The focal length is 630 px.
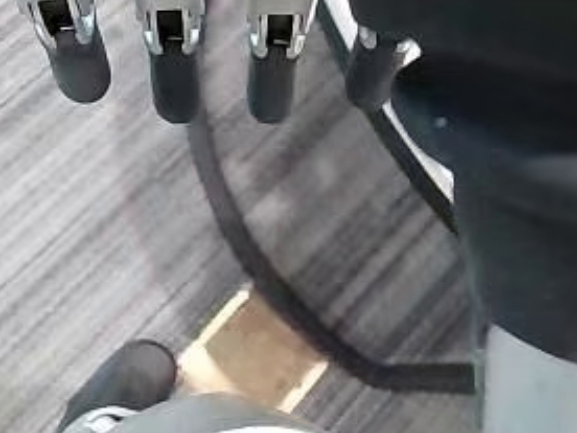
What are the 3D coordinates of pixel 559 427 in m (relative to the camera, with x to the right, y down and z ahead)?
(0.032, 0.026, 0.077)

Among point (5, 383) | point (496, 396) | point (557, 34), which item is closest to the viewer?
point (557, 34)

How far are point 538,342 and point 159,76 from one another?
14.1 centimetres

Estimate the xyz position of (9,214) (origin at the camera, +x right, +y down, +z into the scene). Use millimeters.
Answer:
(-247, -2, 544)

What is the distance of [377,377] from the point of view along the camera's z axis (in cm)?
58.5

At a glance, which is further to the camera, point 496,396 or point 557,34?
point 496,396

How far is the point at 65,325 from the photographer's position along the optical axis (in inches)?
21.03

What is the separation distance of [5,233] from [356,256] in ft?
1.052

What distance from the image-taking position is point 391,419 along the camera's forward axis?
588 millimetres

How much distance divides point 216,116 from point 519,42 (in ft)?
1.831

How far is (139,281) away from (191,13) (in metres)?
0.419

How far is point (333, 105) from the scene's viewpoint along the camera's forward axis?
2.069 ft

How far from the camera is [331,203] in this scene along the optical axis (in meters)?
0.610

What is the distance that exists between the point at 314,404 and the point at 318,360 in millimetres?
40

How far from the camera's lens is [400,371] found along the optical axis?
1.936 feet

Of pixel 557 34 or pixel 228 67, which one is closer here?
pixel 557 34

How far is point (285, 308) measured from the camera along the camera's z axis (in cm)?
57.8

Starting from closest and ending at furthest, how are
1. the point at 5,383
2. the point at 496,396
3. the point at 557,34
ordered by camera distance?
the point at 557,34 < the point at 496,396 < the point at 5,383

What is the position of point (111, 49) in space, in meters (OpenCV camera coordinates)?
(-0.166, -0.155, 0.596)

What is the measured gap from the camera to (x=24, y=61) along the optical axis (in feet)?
1.888

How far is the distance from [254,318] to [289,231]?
3.52 inches

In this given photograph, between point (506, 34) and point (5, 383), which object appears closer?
point (506, 34)

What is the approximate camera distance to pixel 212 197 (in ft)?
1.922
